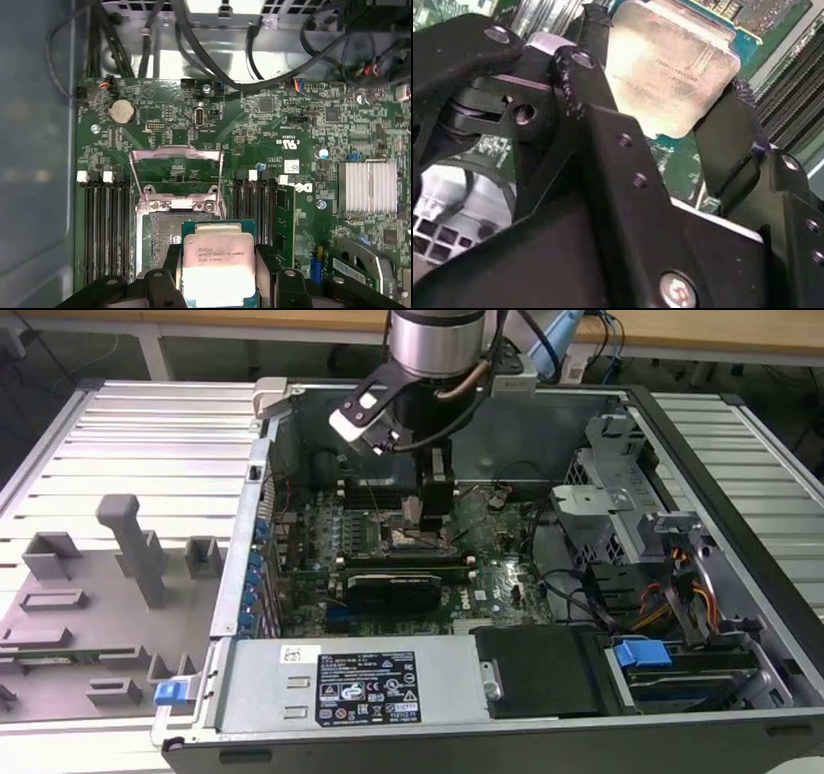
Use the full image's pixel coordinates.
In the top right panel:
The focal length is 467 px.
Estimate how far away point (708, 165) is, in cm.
14.1
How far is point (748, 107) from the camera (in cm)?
14.0
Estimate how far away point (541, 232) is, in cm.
6.8
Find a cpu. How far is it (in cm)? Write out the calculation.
Position in the image: (671, 64)
Edge pixels: (610, 32), (719, 96)
Span in the image = sqrt((719 - 610)**2 + (96 - 32)**2) = 126 px
Physical span ~ 4.1 cm
Depth = focal length * physical span / span in the image = 467 * 4.1 / 126 = 15.2 cm
